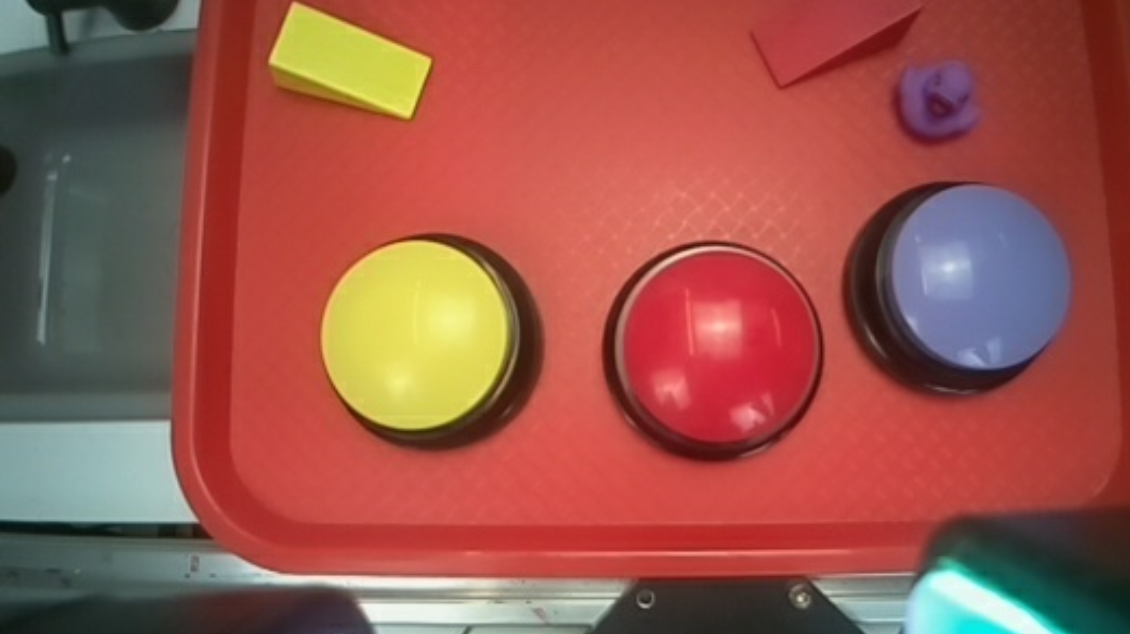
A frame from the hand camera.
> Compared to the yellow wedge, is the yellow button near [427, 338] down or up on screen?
down
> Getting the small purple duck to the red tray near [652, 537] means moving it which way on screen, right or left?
left
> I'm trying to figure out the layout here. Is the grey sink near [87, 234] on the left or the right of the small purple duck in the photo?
left
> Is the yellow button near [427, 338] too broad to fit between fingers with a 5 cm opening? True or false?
True.
